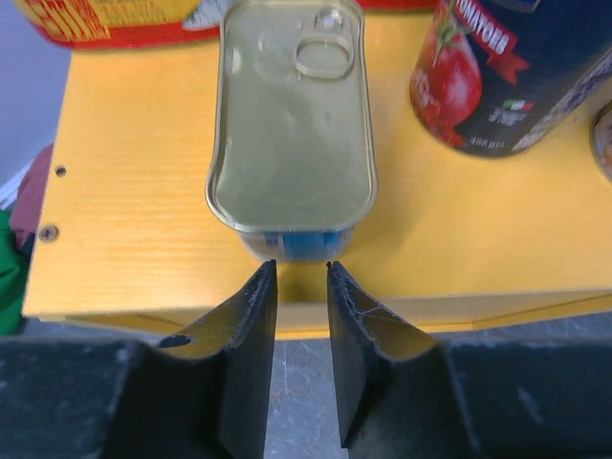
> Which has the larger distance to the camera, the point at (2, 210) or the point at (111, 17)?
point at (2, 210)
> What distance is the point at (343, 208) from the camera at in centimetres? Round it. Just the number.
12
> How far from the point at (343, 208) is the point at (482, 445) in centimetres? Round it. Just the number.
9
